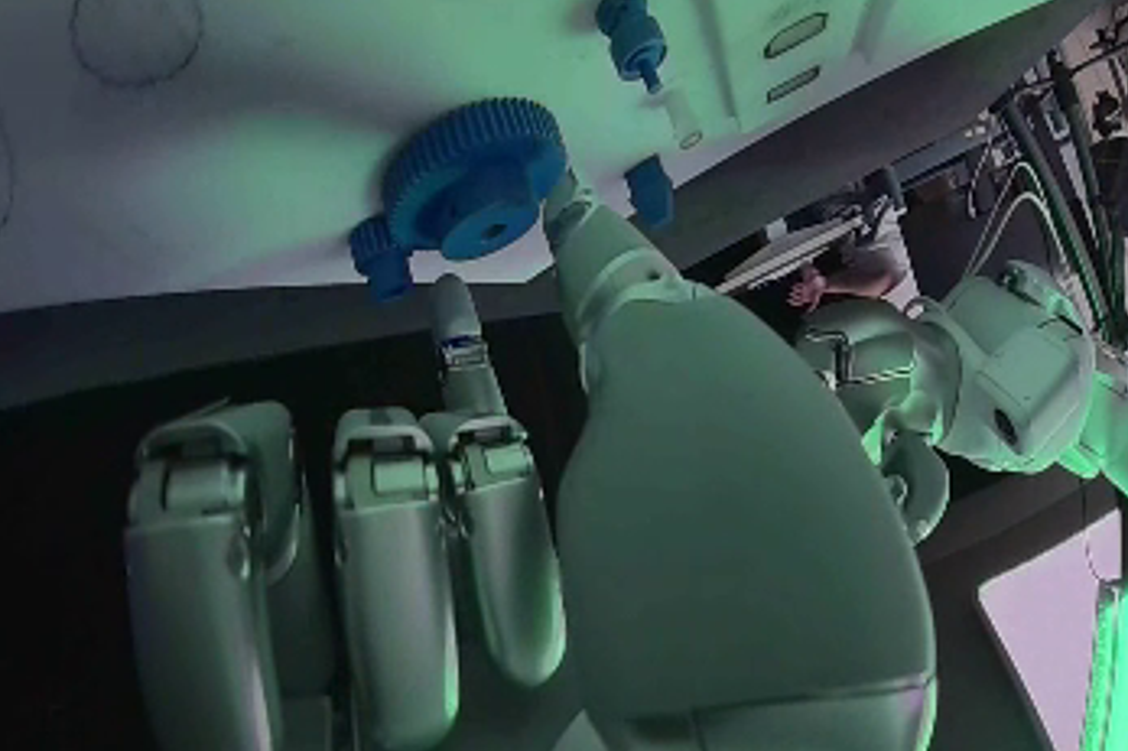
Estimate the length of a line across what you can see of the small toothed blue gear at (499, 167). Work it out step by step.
Actual span ~ 5.6 cm
Edges: (389, 223), (560, 138)
Span in the image = sqrt((560 - 389)**2 + (223 - 138)**2) = 191 px
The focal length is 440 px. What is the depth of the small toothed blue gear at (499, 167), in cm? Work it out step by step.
Distance = focal length * actual span / span in the image = 440 * 5.6 / 191 = 12.9 cm
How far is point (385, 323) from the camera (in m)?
0.278
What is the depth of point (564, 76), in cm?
11.6
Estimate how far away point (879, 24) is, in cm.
12.5
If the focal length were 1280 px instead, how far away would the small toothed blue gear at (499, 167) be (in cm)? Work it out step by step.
Distance = focal length * actual span / span in the image = 1280 * 5.6 / 191 = 37.5 cm
